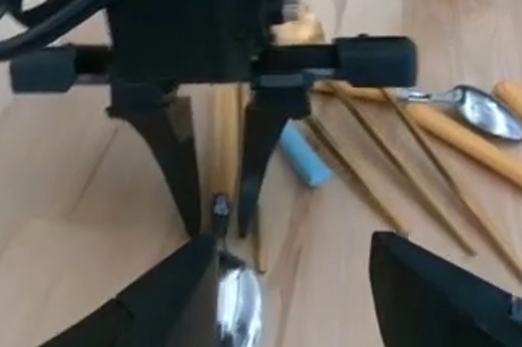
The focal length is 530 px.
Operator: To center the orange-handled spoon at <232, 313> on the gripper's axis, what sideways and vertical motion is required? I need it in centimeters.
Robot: 1.6 centimeters left and 9.6 centimeters down
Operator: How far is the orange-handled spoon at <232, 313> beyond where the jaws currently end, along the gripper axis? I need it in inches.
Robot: 4.2 inches
